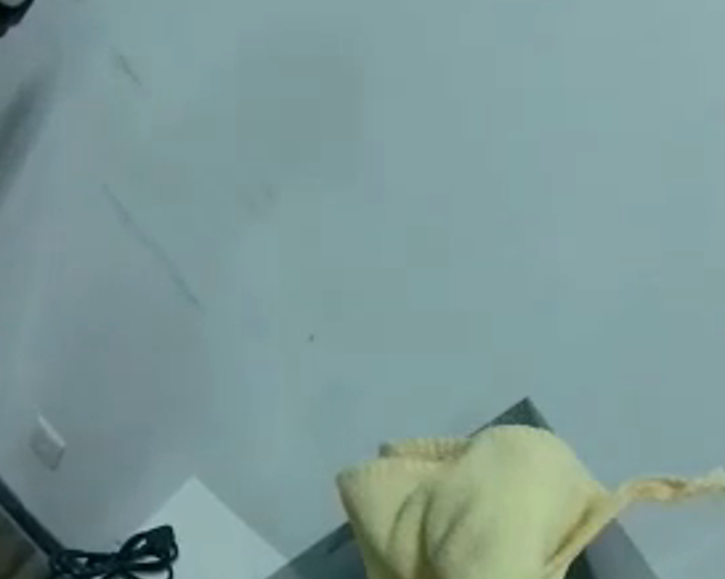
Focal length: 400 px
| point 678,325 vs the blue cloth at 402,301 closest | Can't see any blue cloth |
| point 412,540 to the yellow cloth at 471,527 dist | 2.1 centimetres |
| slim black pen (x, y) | Not in frame |
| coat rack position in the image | Not in this picture |
